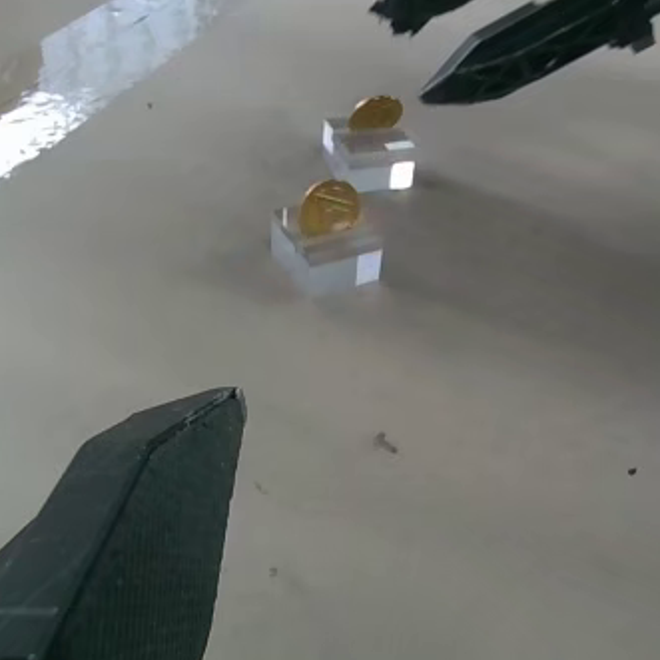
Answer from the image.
Find the true width of the coins. I need it in cm. Round it. Tell me briefly.
Roughly 2 centimetres.
Could you estimate how far the coins is from the camera, in cm? Round it. Tell me briefly.
Somewhere near 26 centimetres.
